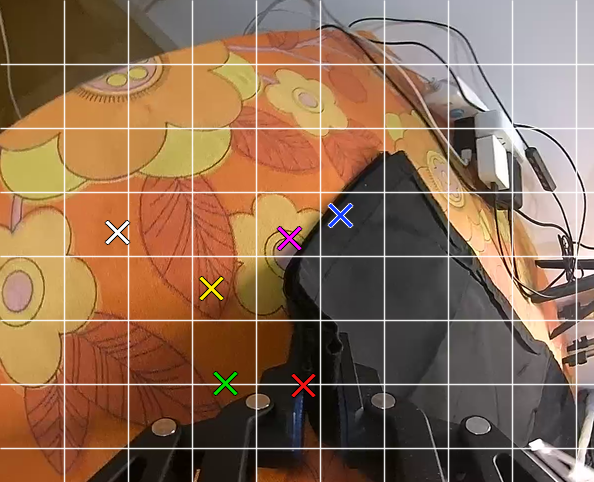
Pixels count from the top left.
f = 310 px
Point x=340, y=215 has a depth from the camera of 168 mm.
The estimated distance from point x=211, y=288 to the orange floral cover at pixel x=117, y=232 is 46 mm.
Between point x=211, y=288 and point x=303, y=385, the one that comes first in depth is point x=303, y=385.
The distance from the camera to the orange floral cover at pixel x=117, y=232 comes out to 109 mm.
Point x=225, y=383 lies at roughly 108 mm from the camera.
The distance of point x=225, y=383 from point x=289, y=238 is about 76 mm.
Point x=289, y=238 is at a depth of 151 mm.
